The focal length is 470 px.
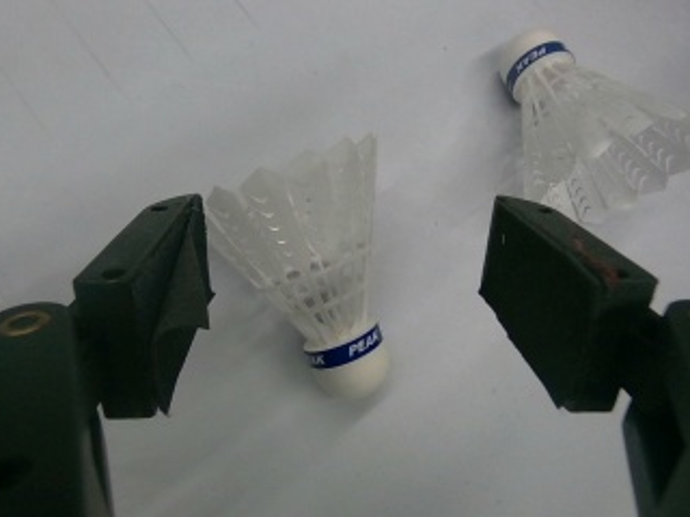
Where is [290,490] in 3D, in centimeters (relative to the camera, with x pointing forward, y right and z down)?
(15.2, -1.8, 7.6)

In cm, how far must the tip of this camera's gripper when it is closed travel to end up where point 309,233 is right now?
2.3

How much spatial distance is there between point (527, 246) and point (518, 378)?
3.91 inches

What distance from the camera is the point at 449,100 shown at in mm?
201

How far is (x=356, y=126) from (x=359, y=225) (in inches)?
2.74

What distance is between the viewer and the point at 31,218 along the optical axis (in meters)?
0.154

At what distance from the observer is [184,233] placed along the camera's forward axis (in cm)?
9.7

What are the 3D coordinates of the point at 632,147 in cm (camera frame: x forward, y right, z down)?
(18.7, 11.3, -4.4)

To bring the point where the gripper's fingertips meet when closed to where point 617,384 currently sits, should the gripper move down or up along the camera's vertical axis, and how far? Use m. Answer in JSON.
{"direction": "down", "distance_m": 0.027}

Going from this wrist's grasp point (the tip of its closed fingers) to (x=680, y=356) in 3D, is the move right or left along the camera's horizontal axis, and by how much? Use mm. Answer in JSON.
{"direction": "right", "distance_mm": 48}

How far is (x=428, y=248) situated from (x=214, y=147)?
0.295 ft

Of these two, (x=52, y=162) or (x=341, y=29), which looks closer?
(x=52, y=162)

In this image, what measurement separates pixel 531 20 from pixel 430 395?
17.7 centimetres

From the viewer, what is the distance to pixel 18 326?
0.227 feet

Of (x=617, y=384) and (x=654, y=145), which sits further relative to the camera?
(x=654, y=145)

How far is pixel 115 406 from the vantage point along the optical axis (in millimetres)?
78

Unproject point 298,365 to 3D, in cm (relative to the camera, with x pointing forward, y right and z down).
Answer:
(16.2, -1.6, 3.7)

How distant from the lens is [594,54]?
22.3 cm

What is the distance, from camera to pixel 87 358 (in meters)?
0.072

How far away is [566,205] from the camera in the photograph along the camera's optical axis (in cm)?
19.8

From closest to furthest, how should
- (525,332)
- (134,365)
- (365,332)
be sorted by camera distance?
(134,365)
(525,332)
(365,332)

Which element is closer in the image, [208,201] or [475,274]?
[208,201]

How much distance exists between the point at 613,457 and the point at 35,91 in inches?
9.97

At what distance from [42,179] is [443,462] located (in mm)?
171

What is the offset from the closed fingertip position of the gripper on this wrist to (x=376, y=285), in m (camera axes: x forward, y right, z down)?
(0.067, 0.011, 0.015)

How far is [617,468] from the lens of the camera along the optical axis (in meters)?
0.179

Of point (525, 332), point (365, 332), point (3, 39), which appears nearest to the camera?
point (525, 332)
